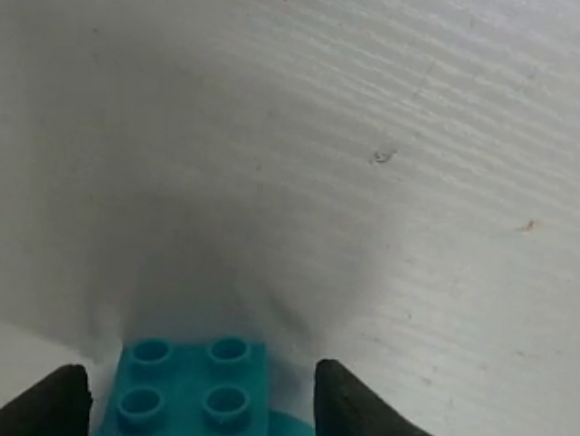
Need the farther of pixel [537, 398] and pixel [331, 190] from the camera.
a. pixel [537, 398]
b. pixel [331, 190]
a
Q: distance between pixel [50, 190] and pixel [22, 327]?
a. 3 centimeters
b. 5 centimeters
a
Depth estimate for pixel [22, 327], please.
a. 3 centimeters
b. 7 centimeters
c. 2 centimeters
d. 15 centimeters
d
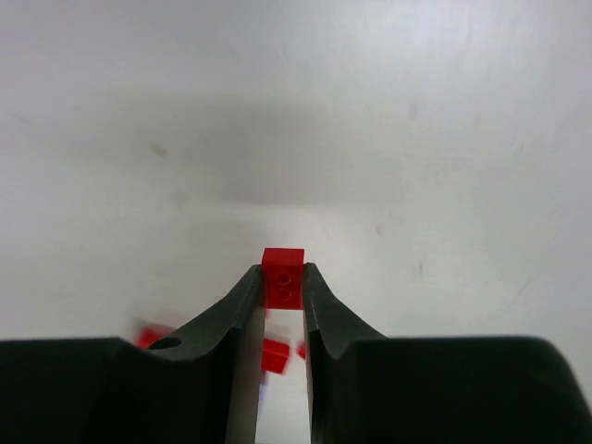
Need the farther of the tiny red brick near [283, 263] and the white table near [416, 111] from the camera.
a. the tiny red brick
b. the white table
b
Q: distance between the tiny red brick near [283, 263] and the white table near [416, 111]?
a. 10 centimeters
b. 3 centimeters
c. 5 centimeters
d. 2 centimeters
a
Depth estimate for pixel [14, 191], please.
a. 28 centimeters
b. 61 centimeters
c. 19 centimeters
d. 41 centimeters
c
